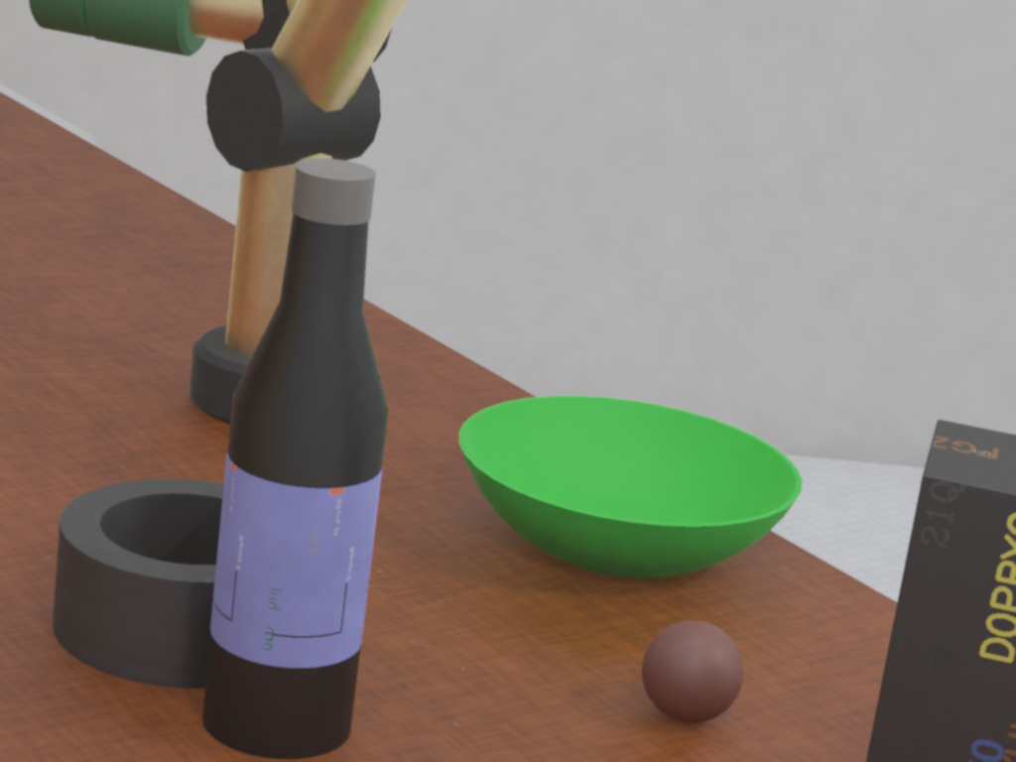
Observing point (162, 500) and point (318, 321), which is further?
point (162, 500)

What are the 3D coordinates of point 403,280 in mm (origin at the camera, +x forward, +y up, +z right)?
(3759, 158, -164)

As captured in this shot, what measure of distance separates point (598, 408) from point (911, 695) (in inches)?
16.26

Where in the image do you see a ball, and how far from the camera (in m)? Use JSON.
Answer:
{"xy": [693, 672], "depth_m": 0.988}

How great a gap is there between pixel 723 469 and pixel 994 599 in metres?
0.39

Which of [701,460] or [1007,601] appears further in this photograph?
[701,460]

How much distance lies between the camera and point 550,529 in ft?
3.65

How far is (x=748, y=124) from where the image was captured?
371.2cm

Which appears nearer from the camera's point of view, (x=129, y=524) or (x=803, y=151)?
(x=129, y=524)

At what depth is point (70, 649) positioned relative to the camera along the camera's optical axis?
99.7cm

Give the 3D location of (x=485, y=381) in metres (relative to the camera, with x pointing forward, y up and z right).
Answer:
(1.394, 0.000, -0.013)

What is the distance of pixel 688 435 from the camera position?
124.0 centimetres

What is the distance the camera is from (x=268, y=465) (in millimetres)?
899

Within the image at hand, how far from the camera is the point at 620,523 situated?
109.2 cm

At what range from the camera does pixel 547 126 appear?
369.2cm

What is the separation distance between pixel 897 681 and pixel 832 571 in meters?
0.33

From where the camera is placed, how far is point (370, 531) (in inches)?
36.49

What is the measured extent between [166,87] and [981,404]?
4.601 feet
